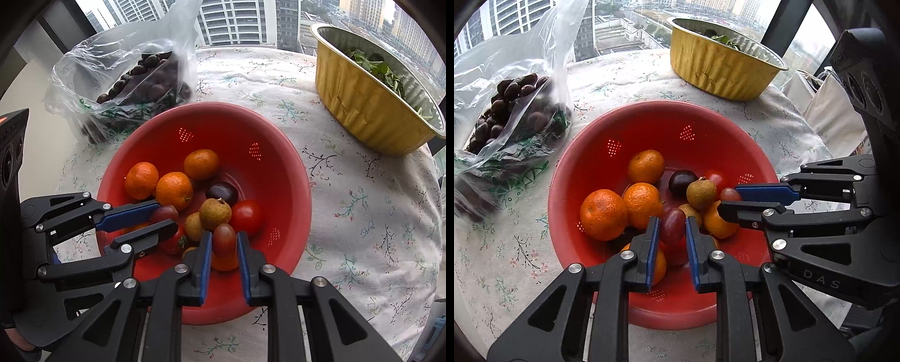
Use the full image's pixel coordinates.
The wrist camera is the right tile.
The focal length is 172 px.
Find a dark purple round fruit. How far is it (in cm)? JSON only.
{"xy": [682, 182], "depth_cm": 16.3}
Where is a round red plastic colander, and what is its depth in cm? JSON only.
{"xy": [627, 131], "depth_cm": 16.0}
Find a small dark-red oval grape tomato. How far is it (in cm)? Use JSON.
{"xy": [672, 229], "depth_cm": 11.6}
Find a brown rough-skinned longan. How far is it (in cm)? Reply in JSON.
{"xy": [701, 194], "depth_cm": 14.4}
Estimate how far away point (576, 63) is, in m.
0.256
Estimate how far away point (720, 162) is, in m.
0.182
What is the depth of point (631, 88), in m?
0.244
